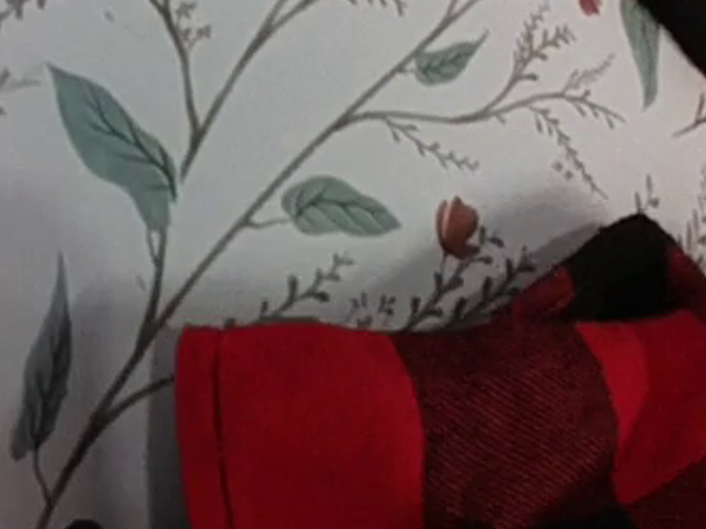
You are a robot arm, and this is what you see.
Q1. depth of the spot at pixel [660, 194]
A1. 0.177 m

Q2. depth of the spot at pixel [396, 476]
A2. 0.094 m

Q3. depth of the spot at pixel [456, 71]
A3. 0.140 m

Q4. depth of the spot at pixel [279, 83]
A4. 0.118 m

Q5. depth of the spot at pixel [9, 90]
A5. 0.094 m

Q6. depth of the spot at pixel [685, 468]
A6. 0.108 m

